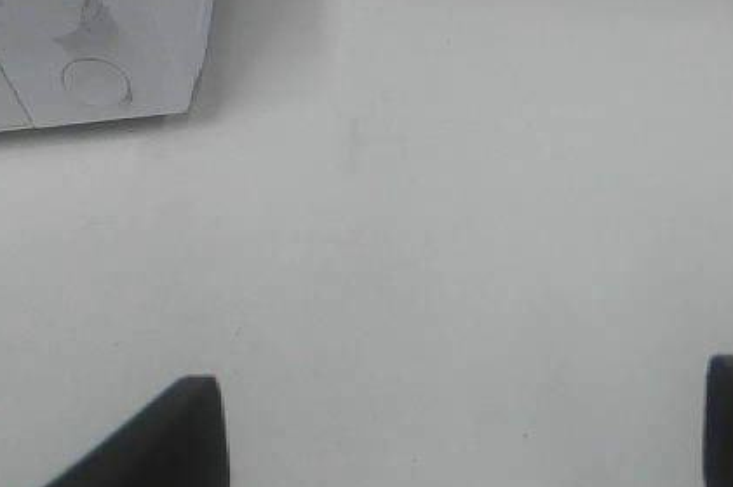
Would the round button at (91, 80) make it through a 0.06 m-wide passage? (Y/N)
Y
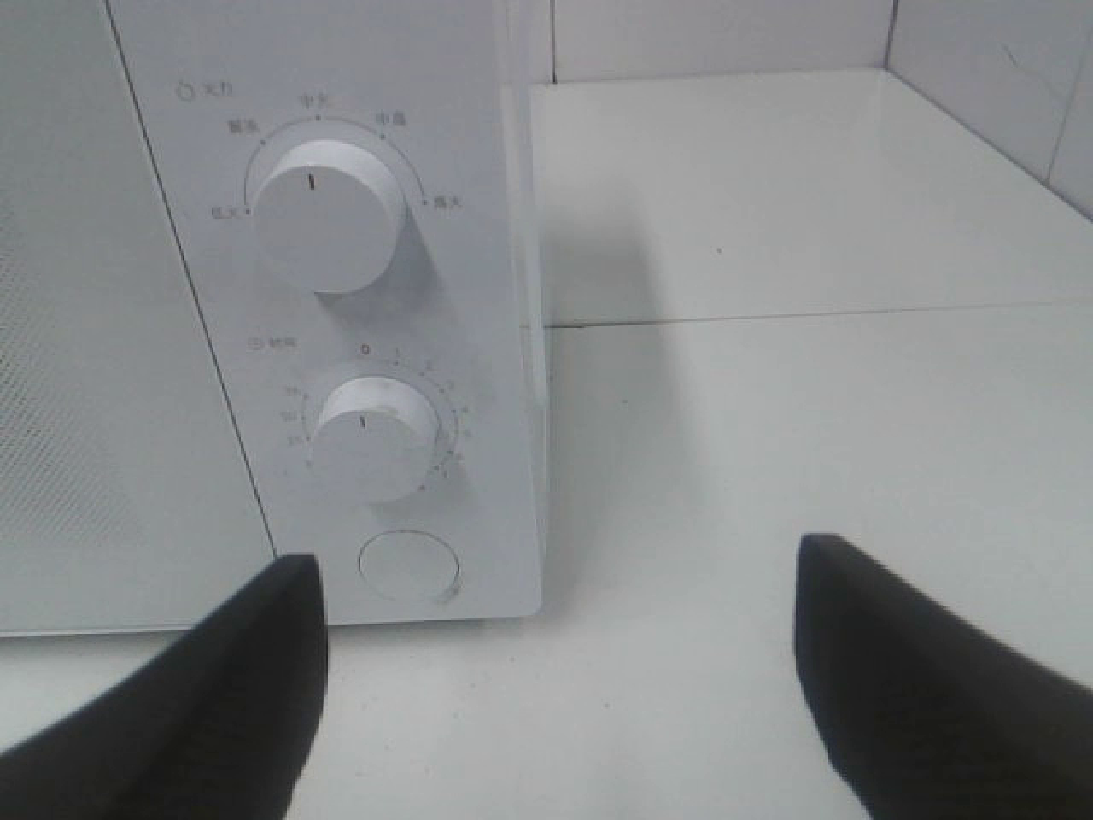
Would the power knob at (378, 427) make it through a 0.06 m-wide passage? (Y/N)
Y
